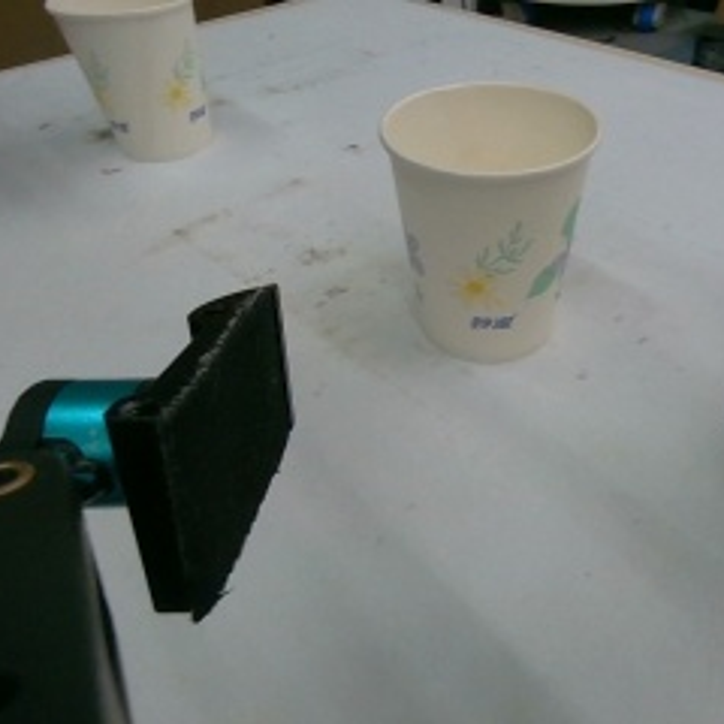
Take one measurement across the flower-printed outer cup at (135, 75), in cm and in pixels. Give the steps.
Physical span: about 5.9 cm
Edges: (88, 83), (202, 66)
Apparent span = sqrt((202 - 88)^2 + (83 - 66)^2) = 115 px
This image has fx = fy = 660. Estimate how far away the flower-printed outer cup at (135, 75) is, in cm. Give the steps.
Distance from the camera = focal length * physical span / apparent span = 660 * 5.9 / 115 = 33.9 cm
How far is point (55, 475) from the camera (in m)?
0.067
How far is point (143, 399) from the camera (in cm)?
7.5
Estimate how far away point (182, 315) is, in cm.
26.7
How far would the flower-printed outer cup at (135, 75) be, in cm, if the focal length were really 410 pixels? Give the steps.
Distance from the camera = focal length * physical span / apparent span = 410 * 5.9 / 115 = 21.0 cm
